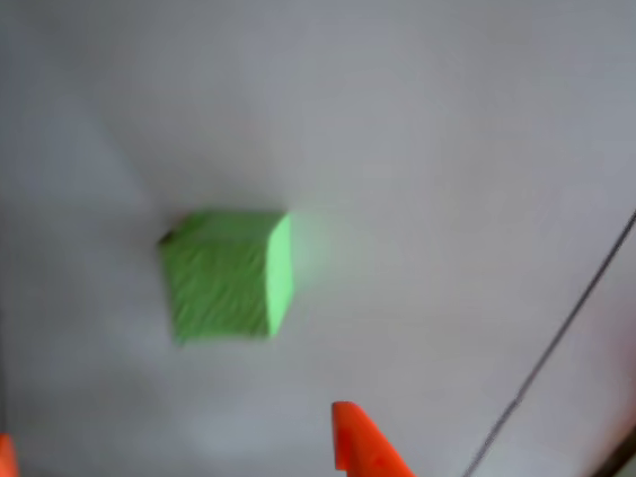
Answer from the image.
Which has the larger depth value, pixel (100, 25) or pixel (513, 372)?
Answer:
pixel (513, 372)
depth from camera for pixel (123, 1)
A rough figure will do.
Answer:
0.12 m
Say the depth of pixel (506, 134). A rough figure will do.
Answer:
0.13 m
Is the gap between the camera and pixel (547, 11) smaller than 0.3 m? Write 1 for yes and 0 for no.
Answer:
1
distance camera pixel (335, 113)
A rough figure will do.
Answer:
0.13 m
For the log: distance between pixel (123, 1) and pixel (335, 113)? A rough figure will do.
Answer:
0.08 m
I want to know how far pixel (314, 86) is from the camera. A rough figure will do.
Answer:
0.13 m
